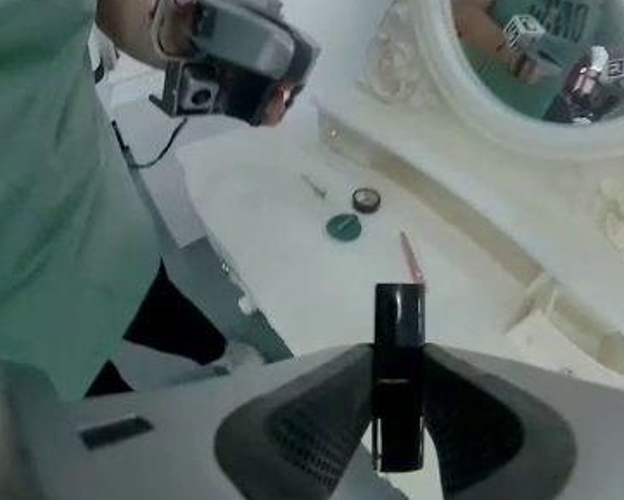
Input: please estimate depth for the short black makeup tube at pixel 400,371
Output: 105 mm
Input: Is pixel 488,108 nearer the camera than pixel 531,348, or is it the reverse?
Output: pixel 531,348
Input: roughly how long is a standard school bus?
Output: a full-size school bus is usually around 35 to 40 feet long, or about 11 to 12 meters.
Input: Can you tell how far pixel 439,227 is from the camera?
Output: 397 mm
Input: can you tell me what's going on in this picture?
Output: a gripper holds a small shiny black tube over a white table with a few small items and an ornate mirror, while someone in a green shirt stands to the left holding another device.
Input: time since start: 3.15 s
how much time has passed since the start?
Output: 3.15 s
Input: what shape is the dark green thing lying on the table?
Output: roughly round and flat
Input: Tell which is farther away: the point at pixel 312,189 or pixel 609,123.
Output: the point at pixel 312,189
